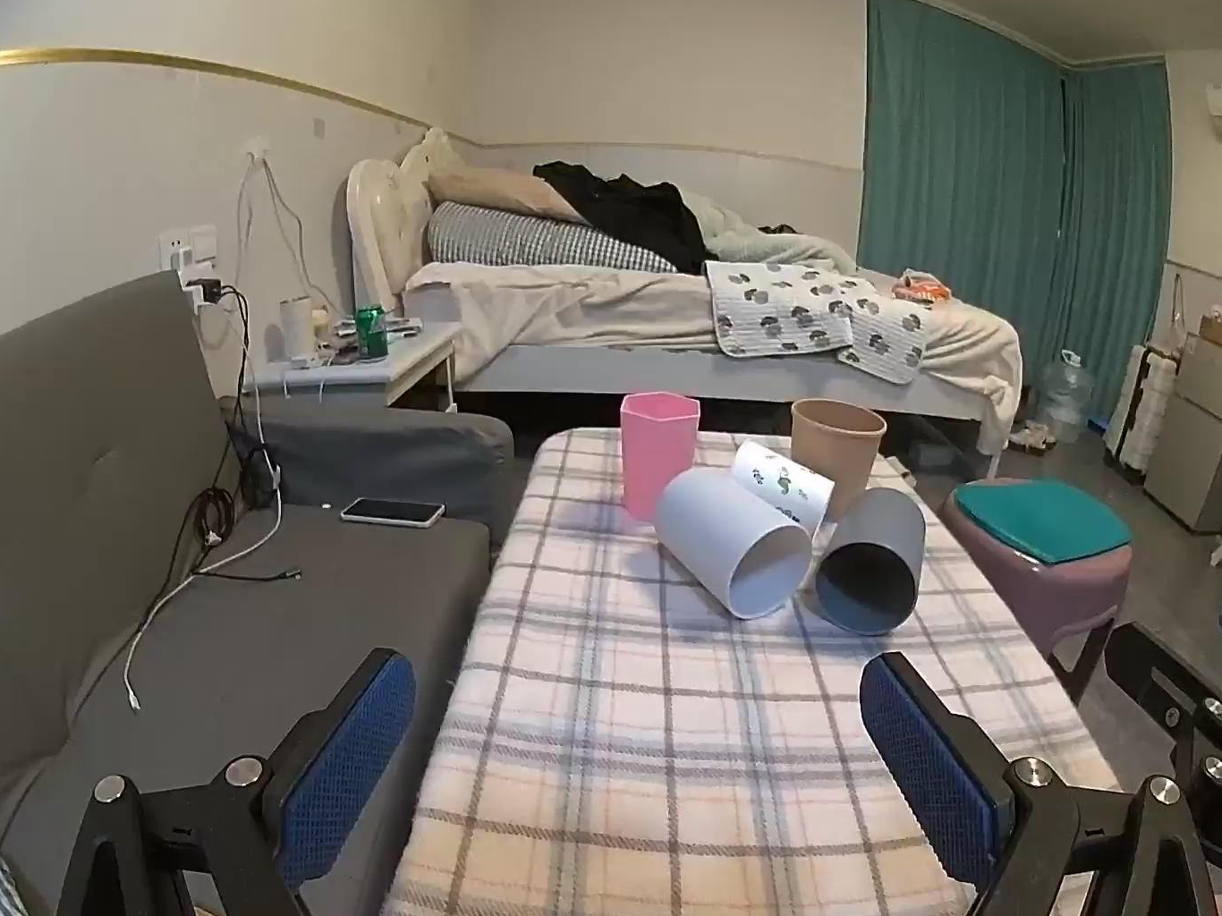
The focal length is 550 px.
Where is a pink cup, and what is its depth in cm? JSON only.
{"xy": [657, 422], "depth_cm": 41.3}
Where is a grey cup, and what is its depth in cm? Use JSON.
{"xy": [867, 580], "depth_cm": 38.6}
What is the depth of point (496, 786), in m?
0.234
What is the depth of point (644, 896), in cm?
18.9
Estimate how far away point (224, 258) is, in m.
0.828
